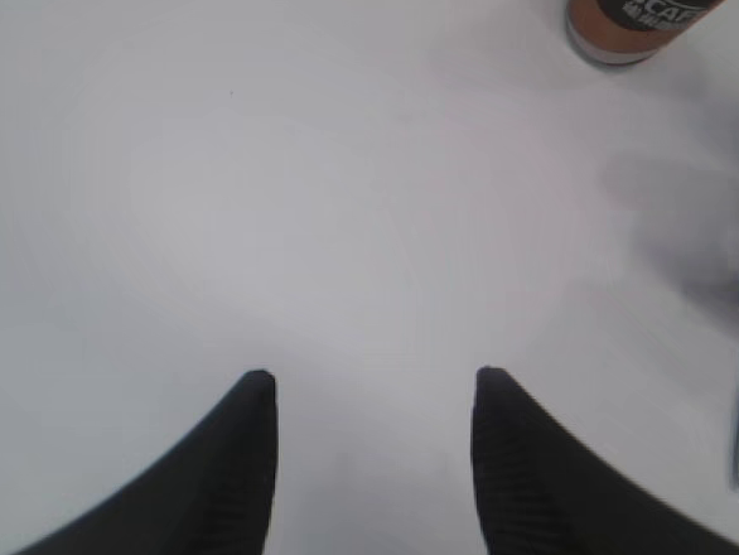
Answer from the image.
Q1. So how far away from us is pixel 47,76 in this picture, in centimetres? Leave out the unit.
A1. 30.0

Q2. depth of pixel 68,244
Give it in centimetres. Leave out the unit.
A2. 29.3

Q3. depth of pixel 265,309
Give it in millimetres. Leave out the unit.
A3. 301

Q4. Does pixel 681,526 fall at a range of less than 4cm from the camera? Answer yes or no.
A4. no

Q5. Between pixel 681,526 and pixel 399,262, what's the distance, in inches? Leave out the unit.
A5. 9.6

